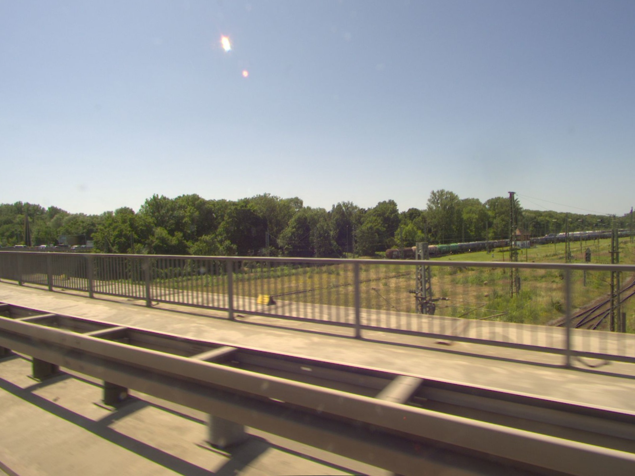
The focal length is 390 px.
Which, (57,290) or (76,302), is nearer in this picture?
(76,302)

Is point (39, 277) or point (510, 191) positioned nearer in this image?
point (39, 277)

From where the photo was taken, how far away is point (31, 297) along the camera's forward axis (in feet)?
30.2

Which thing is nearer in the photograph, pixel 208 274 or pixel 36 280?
pixel 208 274

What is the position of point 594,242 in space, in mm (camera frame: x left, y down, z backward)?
(-32360, 517, -45112)

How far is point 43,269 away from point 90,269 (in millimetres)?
2939

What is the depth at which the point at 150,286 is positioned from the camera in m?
7.72

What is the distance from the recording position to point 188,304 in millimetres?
6972

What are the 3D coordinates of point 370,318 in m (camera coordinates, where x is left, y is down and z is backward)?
(-6.00, 8.69, -43.45)

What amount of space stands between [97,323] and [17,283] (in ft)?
25.6

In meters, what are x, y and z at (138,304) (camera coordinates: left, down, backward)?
(3.63, 1.29, -7.93)

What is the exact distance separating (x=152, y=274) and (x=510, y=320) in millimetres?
39190

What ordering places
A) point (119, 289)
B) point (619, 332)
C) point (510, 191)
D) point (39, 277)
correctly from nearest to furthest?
point (119, 289) → point (39, 277) → point (619, 332) → point (510, 191)

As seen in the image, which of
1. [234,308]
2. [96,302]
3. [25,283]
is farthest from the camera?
[25,283]

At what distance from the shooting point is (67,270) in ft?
32.2

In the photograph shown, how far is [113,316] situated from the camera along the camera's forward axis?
678cm

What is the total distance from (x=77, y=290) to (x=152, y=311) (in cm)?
439

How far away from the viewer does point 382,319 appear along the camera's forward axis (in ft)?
139

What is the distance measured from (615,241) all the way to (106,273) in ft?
116

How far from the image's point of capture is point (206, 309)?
723cm

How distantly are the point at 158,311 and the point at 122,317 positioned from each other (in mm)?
637

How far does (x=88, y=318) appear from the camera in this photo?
680 centimetres

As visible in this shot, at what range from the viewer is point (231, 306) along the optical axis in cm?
631
